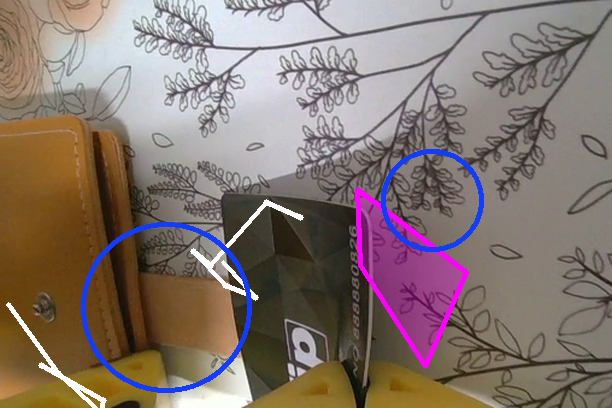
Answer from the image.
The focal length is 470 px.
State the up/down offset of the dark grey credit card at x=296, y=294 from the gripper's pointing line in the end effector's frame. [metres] up by 0.013
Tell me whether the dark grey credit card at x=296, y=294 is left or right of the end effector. left
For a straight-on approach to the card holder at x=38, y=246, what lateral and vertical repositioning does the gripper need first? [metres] left by 0.088 / up by 0.008
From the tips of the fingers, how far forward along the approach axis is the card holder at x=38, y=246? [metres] 0.043
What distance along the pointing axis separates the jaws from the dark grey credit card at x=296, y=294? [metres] 0.013
